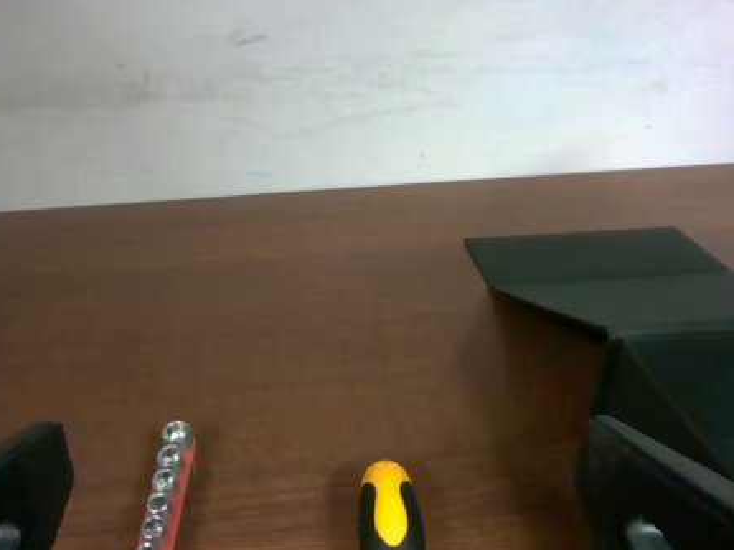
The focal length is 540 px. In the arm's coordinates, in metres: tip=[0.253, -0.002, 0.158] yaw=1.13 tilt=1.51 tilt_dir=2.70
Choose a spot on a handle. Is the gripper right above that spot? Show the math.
Handle: at (388, 511)
Spot straight below the gripper: below the picture
Error right in the picture ≈ 0.022 m
Error up in the picture ≈ 0.082 m
Picture right, in the arm's axes = (cos(yaw), sin(yaw)) = (cos(1.13), sin(1.13)) = (0.427, 0.904)
Picture up, in the arm's axes = (-sin(yaw), cos(yaw)) = (-0.904, 0.427)
Move = error right × picture right + error up × picture up = 0.022 × (0.427, 0.904) + 0.082 × (-0.904, 0.427) = (-0.065, 0.055) m
Target = tip + move = (0.253, -0.002) + (-0.065, 0.055) = (0.188, 0.053) m
Distance to move = √((-0.065)² + 0.055²) = 0.085 m
Lined up (within 0.02 m)? 0.085 ≥ 0.02, so no
